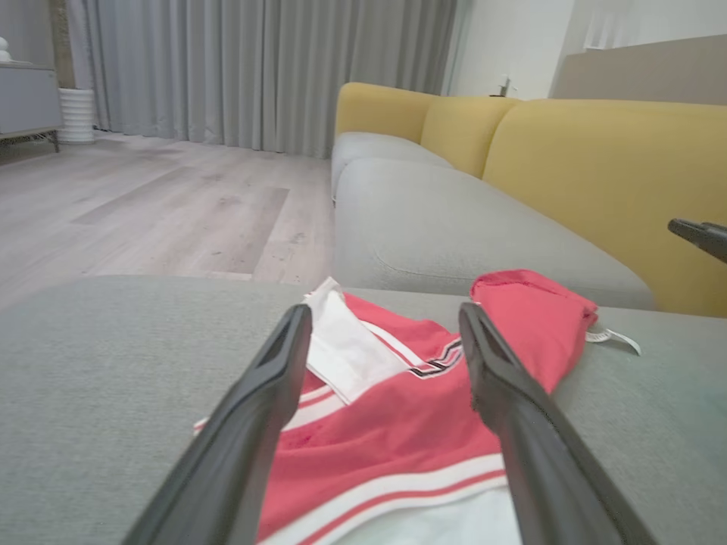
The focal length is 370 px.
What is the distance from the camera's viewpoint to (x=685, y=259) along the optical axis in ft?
2.108

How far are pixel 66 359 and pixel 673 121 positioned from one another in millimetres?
1045

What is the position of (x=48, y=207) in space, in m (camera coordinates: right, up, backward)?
(-1.260, 0.262, -1.519)

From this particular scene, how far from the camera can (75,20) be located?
2840 millimetres

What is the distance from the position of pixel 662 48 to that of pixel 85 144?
3278 mm

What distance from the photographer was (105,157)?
2.405 metres

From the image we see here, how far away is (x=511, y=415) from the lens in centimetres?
7.2

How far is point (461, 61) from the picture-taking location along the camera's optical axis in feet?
9.584

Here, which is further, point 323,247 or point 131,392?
point 323,247

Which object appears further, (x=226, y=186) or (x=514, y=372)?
(x=226, y=186)

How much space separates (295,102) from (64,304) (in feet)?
11.168

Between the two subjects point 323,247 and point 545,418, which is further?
point 323,247

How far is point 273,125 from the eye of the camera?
3.409 metres

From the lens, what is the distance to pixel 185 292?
361 millimetres

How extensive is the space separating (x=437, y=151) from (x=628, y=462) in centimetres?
221.9

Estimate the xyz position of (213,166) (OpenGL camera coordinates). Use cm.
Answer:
(-99.9, 70.8, -256.4)

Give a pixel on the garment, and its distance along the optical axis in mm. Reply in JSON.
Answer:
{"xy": [392, 425], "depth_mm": 202}

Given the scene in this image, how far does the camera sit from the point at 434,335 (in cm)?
29.0
